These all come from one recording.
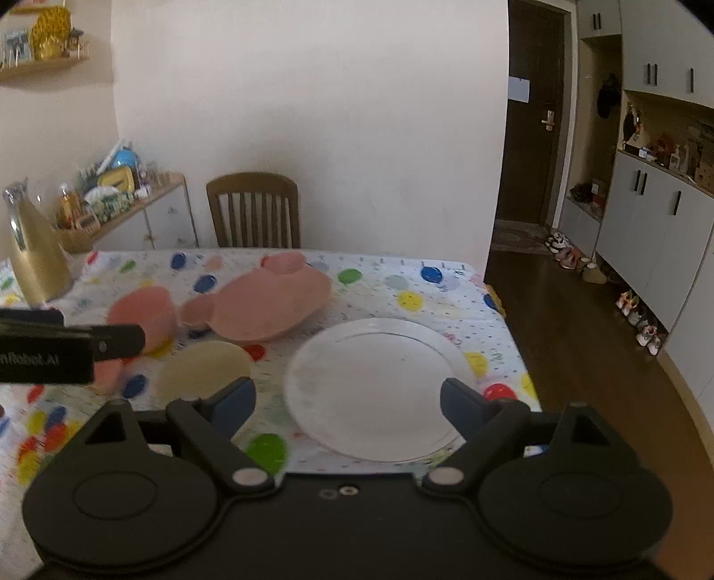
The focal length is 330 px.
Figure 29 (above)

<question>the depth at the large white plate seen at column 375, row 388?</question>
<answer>14.6 inches, roughly.</answer>
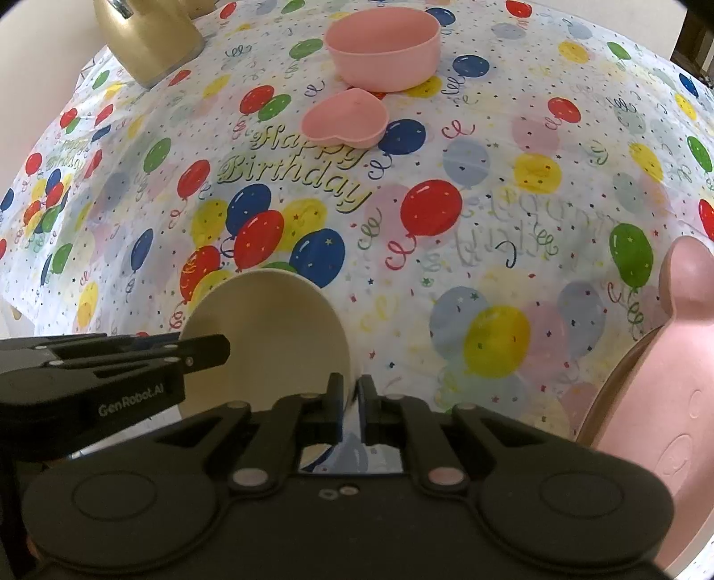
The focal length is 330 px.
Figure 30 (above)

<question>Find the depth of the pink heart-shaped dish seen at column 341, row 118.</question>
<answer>Around 10.0 inches.</answer>
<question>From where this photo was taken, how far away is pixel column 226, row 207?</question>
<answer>Somewhere near 10.9 inches.</answer>
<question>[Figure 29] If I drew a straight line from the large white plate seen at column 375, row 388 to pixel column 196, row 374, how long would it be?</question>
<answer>Looks like 8.2 inches.</answer>
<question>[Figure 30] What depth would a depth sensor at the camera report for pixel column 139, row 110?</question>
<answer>That's 14.7 inches.</answer>
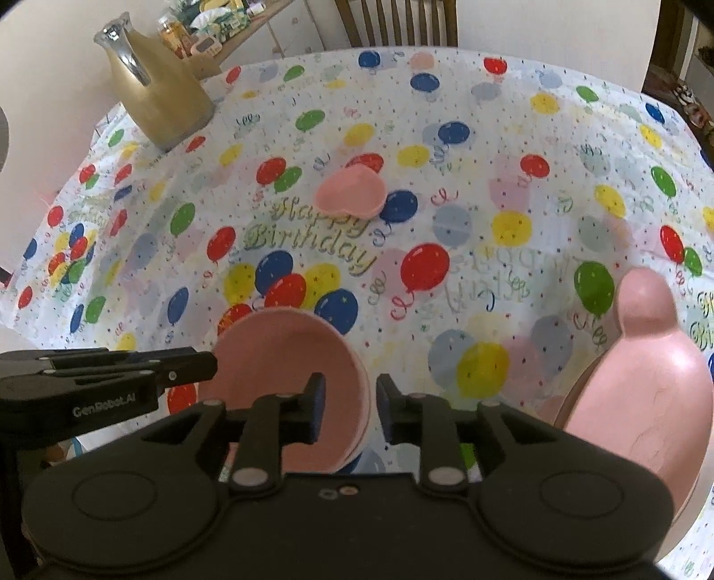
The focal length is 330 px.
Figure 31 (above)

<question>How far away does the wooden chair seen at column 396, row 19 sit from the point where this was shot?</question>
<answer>It's 33.2 inches away.</answer>
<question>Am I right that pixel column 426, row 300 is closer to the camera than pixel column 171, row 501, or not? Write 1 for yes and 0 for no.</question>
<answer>0</answer>
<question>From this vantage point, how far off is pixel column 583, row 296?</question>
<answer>9.7 inches from the camera.</answer>
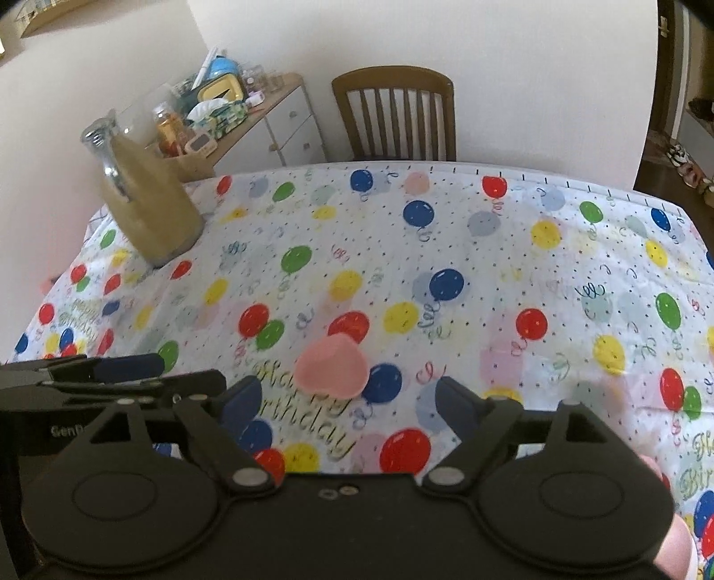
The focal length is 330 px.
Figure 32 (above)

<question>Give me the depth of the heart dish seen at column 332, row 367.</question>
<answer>Maybe 12.6 inches.</answer>
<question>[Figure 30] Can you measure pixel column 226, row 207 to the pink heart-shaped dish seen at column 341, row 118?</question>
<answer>Estimated: 5.0 inches.</answer>
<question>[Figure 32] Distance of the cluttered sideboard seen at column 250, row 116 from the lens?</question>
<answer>Looks like 33.9 inches.</answer>
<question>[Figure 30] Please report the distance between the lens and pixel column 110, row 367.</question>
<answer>Roughly 3.9 inches from the viewpoint.</answer>
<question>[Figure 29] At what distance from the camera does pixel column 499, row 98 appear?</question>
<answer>I'd say 37.6 inches.</answer>
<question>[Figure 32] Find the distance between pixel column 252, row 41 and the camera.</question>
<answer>It's about 35.8 inches away.</answer>
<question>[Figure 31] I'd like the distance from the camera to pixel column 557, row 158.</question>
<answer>It's roughly 12.1 inches from the lens.</answer>
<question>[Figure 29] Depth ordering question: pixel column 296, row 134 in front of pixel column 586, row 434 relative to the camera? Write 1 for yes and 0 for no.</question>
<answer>0</answer>
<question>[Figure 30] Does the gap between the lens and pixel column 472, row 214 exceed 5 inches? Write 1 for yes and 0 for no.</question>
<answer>1</answer>
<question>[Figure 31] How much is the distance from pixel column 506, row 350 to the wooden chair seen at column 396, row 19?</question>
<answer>About 47.2 inches, straight-line.</answer>
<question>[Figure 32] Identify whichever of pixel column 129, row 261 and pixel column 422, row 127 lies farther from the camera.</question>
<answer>Pixel column 422, row 127 is further away.</answer>
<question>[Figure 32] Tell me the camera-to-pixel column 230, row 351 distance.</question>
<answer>15.2 inches.</answer>
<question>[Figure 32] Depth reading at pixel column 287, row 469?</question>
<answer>That's 11.3 inches.</answer>
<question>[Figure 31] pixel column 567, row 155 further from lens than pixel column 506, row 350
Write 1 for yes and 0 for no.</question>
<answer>1</answer>
